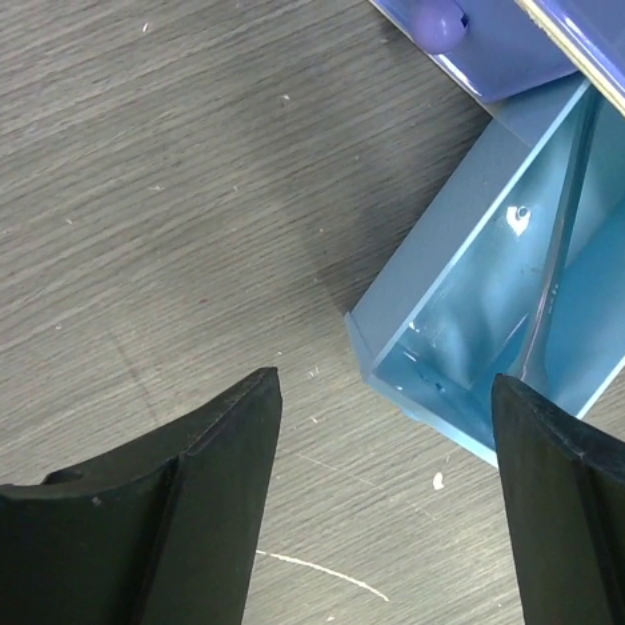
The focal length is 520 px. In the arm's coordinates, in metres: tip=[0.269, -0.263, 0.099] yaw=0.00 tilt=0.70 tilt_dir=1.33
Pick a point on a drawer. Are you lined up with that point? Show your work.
Drawer: pixel (437, 325)
Where the gripper would land if it went straight down: (374, 364)
Offset right in the picture ~ 0.041 m
Offset up in the picture ~ -0.003 m
Picture right, in the arm's axes = (cos(yaw), sin(yaw)) = (cos(0.00), sin(0.00)) = (1.000, 0.000)
Picture up, in the arm's axes = (-sin(yaw), cos(yaw)) = (0.000, 1.000)
Move = offset right * picture right + offset up * picture up = 0.041 * (1.000, 0.000) + (-0.003) * (0.000, 1.000) = (0.041, -0.003) m
New position = tip + move = (0.269, -0.263) + (0.041, -0.003) = (0.310, -0.266) m
Distance to move = sqrt(0.041**2 + (-0.003)**2) = 0.041 m
Lined up (within 0.02 m)? 0.041 >= 0.02, so no
